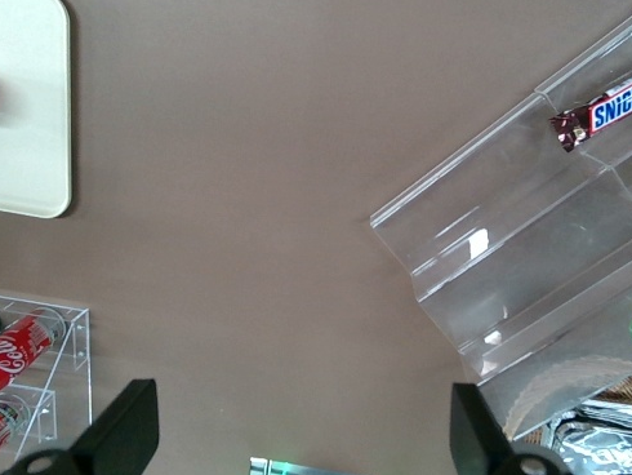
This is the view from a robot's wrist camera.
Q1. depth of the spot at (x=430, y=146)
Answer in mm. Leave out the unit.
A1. 549

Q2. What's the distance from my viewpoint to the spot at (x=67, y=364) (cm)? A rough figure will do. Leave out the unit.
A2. 71

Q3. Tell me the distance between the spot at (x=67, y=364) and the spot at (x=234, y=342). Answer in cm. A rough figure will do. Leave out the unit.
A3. 23

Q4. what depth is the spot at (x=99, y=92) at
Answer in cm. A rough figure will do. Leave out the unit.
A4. 57

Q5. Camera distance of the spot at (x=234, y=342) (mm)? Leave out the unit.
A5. 667

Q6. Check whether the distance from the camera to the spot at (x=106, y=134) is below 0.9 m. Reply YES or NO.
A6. YES

